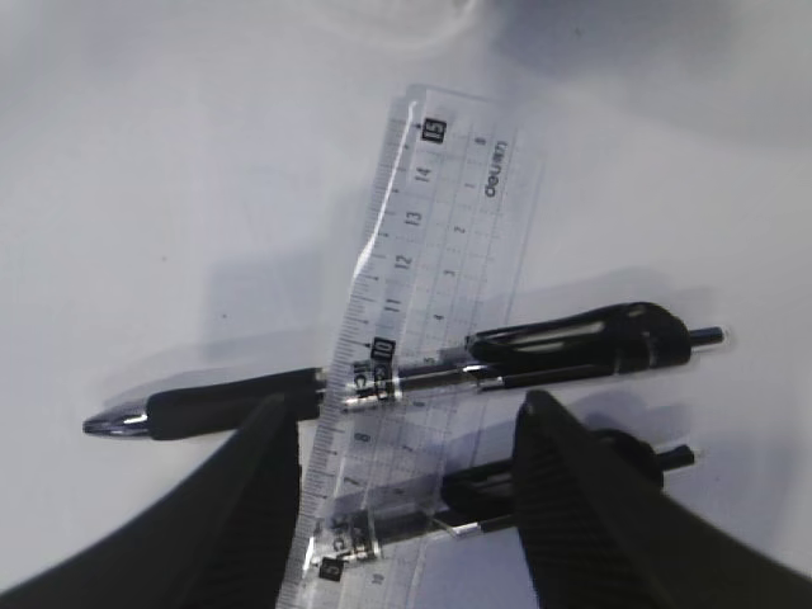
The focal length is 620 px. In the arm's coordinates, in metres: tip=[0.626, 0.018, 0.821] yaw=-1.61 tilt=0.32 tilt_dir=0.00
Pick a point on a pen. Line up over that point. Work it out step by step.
Pen: pixel (629, 336)
Spot straight below the gripper: (401, 377)
Error right in the image ≈ 0.052 m
Error up in the image ≈ 0.009 m
Image right, in the arm's axes = (cos(yaw), sin(yaw)) = (cos(-1.61), sin(-1.61)) = (-0.039, -0.999)
Image up, in the arm's axes = (-sin(yaw), cos(yaw)) = (0.999, -0.039)
Move = error right × image right + error up × image up = 0.052 × (-0.039, -0.999) + 0.009 × (0.999, -0.039) = (0.007, -0.052) m
New position = tip + move = (0.626, 0.018) + (0.007, -0.052) = (0.633, -0.034) m
Length of the move = √(0.007² + (-0.052)²) = 0.052 m
Lined up before moving (within 0.02 m)? 0.052 ≥ 0.02, so no
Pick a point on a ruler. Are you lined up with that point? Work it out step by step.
Ruler: pixel (458, 174)
Spot straight below the gripper: (401, 377)
Error right in the image ≈ 0.014 m
Error up in the image ≈ 0.048 m
Image right, in the arm's axes = (cos(yaw), sin(yaw)) = (cos(-1.61), sin(-1.61)) = (-0.039, -0.999)
Image up, in the arm's axes = (-sin(yaw), cos(yaw)) = (0.999, -0.039)
Move = error right × image right + error up × image up = 0.014 × (-0.039, -0.999) + 0.048 × (0.999, -0.039) = (0.047, -0.016) m
New position = tip + move = (0.626, 0.018) + (0.047, -0.016) = (0.673, 0.002) m
Length of the move = √(0.047² + (-0.016)²) = 0.050 m
Lined up (within 0.02 m)? 0.050 ≥ 0.02, so no
